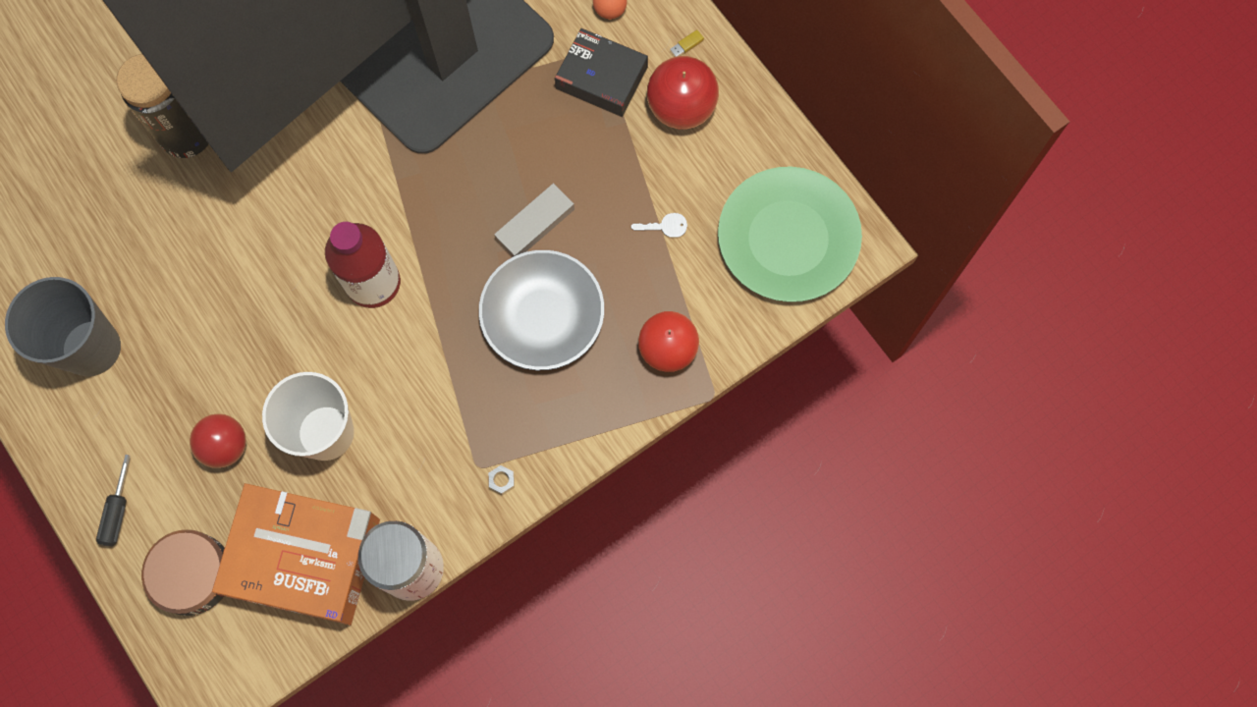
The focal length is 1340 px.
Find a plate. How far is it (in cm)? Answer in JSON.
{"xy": [790, 234], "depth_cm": 148.7}
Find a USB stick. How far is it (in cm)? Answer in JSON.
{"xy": [687, 43], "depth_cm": 154.5}
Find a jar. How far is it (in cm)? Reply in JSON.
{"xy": [158, 109], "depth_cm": 140.3}
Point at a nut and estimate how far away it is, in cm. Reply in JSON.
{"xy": [497, 472], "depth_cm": 141.1}
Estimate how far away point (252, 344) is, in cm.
146.3
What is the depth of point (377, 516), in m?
1.411
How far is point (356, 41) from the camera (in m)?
1.385
